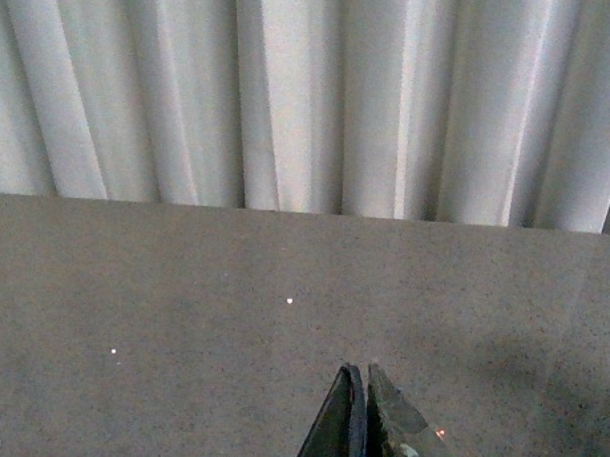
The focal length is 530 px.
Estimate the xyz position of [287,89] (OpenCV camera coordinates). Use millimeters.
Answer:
(-21, -165, 649)

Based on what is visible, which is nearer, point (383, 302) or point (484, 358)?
point (484, 358)

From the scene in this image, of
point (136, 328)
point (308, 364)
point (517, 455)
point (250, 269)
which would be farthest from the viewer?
point (250, 269)

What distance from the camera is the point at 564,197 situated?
0.681 m

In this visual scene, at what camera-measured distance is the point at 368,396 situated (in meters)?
0.085

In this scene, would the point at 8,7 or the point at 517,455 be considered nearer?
the point at 517,455

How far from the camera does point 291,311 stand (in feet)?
1.742

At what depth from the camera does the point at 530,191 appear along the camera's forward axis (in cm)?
71.2

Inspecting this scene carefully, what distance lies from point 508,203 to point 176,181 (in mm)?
450

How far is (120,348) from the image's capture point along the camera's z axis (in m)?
0.480

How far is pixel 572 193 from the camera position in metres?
0.672

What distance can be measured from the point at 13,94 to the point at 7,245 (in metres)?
0.207

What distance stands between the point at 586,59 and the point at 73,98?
0.621 metres

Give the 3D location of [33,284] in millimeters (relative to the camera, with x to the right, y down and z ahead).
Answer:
(-297, 62, 578)

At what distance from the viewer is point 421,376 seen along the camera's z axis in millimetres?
445

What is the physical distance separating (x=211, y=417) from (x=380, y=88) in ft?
1.368

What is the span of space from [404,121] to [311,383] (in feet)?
1.185

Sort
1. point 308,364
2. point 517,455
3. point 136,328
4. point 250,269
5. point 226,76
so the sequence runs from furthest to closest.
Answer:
point 226,76
point 250,269
point 136,328
point 308,364
point 517,455

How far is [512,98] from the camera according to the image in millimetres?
619

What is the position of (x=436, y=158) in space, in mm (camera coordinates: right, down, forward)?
(173, -91, 704)

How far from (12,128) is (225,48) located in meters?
0.329

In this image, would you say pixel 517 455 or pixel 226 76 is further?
pixel 226 76

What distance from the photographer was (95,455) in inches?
14.63
